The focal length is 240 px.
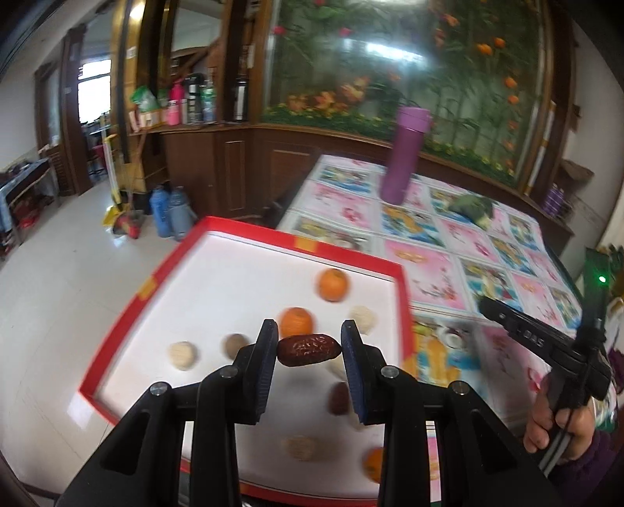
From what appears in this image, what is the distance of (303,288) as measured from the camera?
26.9cm

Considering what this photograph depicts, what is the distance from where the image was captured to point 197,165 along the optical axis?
4.360 feet

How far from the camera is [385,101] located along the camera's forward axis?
1.107 meters

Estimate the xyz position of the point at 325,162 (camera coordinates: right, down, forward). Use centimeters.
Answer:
(4.4, -28.8, 63.7)

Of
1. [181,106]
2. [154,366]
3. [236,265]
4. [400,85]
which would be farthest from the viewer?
[181,106]

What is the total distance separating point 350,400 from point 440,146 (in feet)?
4.919

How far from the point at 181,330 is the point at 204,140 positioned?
1.389 meters

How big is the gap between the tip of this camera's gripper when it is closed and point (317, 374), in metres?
0.089

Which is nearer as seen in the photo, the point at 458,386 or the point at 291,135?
the point at 458,386

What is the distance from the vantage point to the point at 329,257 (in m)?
0.302

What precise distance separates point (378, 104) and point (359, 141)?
277mm

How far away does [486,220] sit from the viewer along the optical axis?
0.479m

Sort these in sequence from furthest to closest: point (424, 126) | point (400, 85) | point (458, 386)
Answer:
1. point (400, 85)
2. point (424, 126)
3. point (458, 386)

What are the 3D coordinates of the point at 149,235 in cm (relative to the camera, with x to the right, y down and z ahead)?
(-123.4, -22.0, 155.2)

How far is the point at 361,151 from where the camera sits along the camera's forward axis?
124.5 centimetres

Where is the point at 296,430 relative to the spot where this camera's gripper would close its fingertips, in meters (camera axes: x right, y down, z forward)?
(-0.010, 0.094, 0.024)

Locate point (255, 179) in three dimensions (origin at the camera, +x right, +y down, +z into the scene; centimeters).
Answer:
(-35.9, -56.2, 151.0)

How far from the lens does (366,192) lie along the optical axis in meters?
0.534

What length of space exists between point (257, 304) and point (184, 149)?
149.6 cm

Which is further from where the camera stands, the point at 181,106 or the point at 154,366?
the point at 181,106

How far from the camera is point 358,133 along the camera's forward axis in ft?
4.060

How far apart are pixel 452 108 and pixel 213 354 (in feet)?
5.269

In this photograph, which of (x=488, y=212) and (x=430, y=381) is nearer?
(x=430, y=381)

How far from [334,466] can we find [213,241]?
288 millimetres

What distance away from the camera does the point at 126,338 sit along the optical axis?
0.170m

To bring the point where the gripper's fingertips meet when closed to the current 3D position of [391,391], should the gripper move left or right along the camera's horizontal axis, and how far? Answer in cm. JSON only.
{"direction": "right", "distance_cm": 2.8}

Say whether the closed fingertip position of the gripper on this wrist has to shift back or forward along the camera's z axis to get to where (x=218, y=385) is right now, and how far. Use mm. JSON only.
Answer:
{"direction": "back", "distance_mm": 59}
